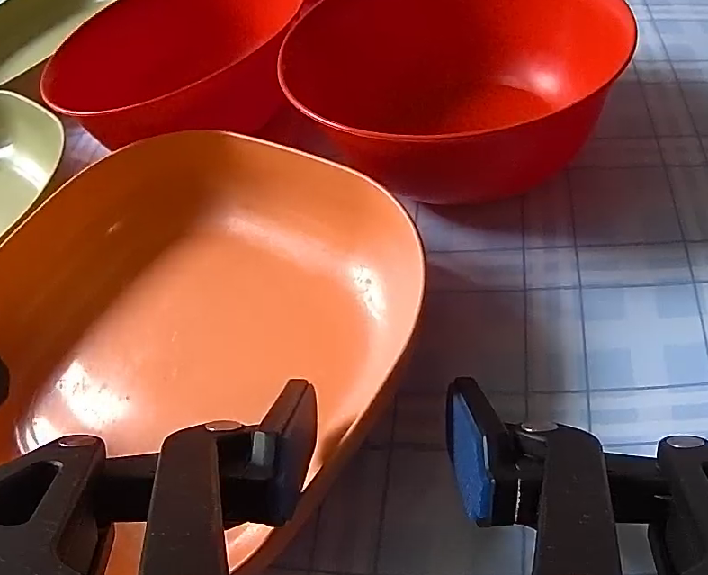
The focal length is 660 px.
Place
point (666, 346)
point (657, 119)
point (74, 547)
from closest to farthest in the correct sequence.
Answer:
point (74, 547) → point (666, 346) → point (657, 119)

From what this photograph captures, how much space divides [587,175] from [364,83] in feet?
0.299

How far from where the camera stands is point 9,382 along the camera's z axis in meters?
0.178

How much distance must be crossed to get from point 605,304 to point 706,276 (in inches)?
1.37

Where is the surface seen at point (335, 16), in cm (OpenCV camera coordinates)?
(-0.8, -10.3, 24.4)

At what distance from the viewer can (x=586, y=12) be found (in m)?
0.221

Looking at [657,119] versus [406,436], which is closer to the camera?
[406,436]

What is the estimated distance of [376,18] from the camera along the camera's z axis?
0.824 feet

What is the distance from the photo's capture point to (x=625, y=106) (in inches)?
9.65

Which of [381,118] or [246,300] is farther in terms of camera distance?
[381,118]

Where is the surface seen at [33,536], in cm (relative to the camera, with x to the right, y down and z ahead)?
(-3.5, 2.8, 6.5)

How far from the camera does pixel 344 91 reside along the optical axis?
0.242m

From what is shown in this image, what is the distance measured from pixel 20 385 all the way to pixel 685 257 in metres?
0.212

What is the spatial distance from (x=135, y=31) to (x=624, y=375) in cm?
26.5

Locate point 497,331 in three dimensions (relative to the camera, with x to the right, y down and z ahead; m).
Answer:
(0.042, 0.013, 0.195)

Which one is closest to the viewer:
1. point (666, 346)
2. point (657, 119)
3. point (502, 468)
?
point (502, 468)

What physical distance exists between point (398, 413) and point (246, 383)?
0.042 metres

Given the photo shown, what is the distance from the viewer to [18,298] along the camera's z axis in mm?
195

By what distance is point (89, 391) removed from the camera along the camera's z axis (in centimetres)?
18.8

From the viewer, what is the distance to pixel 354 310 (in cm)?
18.0

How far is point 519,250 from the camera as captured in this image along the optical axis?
212mm

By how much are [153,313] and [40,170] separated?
0.436 feet

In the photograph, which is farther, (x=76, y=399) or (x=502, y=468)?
(x=76, y=399)
